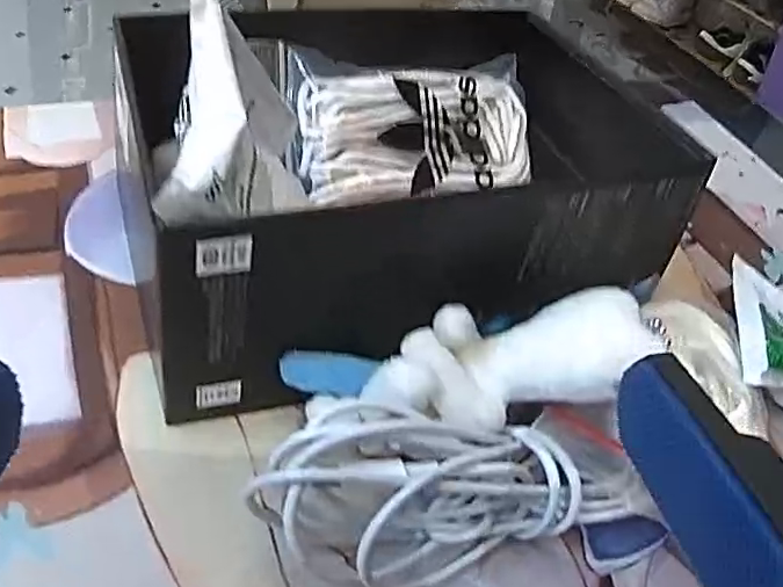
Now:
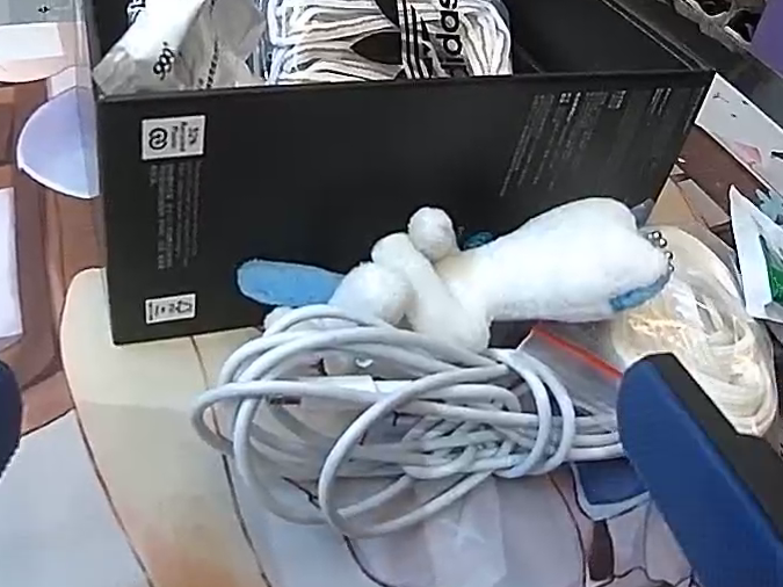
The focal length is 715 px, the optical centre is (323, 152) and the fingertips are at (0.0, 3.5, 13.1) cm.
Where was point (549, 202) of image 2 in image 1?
[560, 289]
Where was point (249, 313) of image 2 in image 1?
[290, 397]
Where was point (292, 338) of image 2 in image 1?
[334, 430]
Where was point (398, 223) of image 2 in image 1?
[423, 318]
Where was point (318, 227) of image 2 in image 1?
[349, 317]
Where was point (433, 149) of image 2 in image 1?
[454, 245]
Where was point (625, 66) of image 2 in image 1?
[631, 160]
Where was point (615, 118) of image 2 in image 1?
[621, 210]
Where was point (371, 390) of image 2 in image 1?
[403, 472]
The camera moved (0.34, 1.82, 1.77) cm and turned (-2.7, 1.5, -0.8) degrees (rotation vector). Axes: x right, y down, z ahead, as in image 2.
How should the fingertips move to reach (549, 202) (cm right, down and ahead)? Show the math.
In image 1: (560, 289)
Lens distortion: too large to triangulate
Estimated depth ~ 19.8 cm
Right of the camera ~ 6.5 cm
Down from the camera ~ 1.4 cm
Offset = (right, down, depth) - fingertips = (6.5, 1.4, 19.8) - (0.0, 3.5, 13.1) = (6.5, -2.1, 6.7) cm
Between the fingers? no
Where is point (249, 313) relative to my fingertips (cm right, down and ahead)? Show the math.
In image 1: (290, 397)
Lens distortion: too large to triangulate
Estimated depth ~ 18.4 cm
Right of the camera = (x - centre x) * depth / focal length = (249 - 323) * 18.4 / 715 = -1.9 cm
Down from the camera = (y - centre y) * depth / focal length = (313 - 152) * 18.4 / 715 = 4.1 cm
Offset = (right, down, depth) - fingertips = (-1.9, 4.1, 18.4) - (0.0, 3.5, 13.1) = (-1.9, 0.6, 5.3) cm
Between the fingers? no
